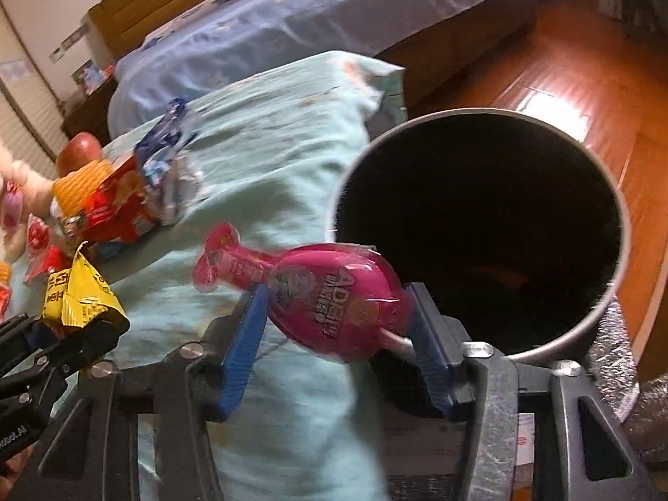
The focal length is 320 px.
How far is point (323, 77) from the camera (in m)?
0.327
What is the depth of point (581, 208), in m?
0.189
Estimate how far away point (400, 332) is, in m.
0.104
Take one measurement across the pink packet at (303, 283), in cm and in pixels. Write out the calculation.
Real size ~ 3.8 cm
Opposite edges: (295, 342), (310, 244)
Size in pixels = sqrt((310 - 295)**2 + (342 - 244)**2) = 99 px
